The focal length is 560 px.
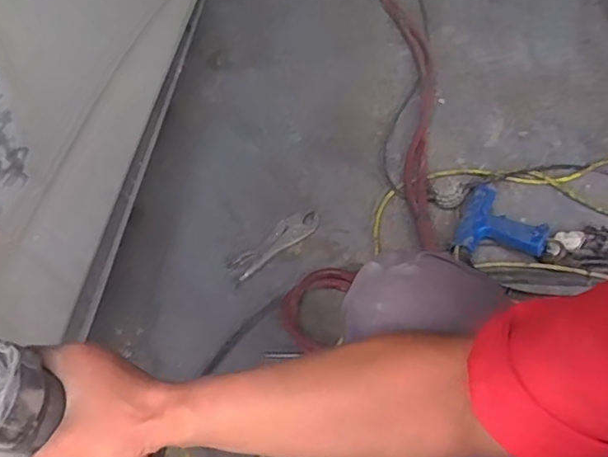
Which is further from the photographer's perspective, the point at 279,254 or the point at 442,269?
the point at 279,254

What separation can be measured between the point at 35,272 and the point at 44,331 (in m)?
0.062

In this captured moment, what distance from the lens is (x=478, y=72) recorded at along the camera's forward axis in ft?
4.331

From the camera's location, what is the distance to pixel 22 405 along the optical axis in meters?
0.341

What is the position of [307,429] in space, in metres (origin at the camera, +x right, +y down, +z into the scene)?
(0.002, 0.140, 0.393)

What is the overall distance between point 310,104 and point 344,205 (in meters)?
0.291

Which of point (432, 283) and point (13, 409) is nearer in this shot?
point (13, 409)

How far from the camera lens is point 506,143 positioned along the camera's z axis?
1.177 meters

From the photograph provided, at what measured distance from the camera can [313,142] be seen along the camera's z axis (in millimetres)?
1226

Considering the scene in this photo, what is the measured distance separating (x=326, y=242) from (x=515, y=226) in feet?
1.107

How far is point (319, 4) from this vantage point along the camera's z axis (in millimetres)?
1464

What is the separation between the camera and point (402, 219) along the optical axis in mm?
1105

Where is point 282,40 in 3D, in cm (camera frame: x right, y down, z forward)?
(-5.2, -45.6, 137.9)

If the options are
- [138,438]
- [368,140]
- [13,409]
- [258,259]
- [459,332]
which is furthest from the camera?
[368,140]

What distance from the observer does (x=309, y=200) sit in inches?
44.08

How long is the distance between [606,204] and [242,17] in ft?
2.947

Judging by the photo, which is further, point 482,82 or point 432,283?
point 482,82

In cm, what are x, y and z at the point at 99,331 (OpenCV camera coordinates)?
(-36.0, 18.0, 97.9)

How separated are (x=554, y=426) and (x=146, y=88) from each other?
751mm

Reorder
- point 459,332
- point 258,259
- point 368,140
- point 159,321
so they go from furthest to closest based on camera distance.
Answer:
point 368,140, point 258,259, point 159,321, point 459,332

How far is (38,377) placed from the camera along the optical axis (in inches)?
14.29

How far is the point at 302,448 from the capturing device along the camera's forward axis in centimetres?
39.9

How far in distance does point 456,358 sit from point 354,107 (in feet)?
3.125
